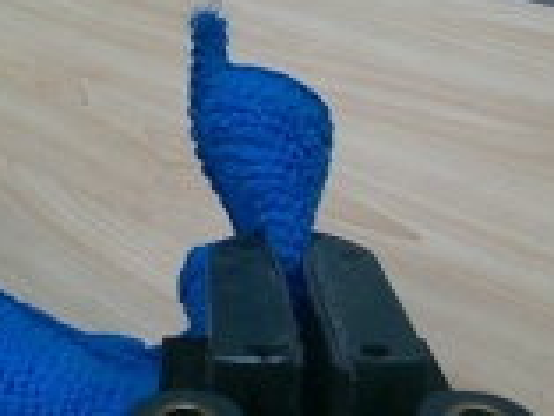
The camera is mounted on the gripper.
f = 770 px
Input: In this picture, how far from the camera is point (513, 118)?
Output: Its depth is about 350 mm.
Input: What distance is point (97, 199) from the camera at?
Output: Somewhere near 318 mm.
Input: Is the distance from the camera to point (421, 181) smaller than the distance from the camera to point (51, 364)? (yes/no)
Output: no
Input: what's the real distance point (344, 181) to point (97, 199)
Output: Estimated: 103 mm.
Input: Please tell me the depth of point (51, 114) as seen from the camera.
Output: I'd estimate 360 mm.
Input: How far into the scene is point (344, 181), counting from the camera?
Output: The depth is 323 mm.
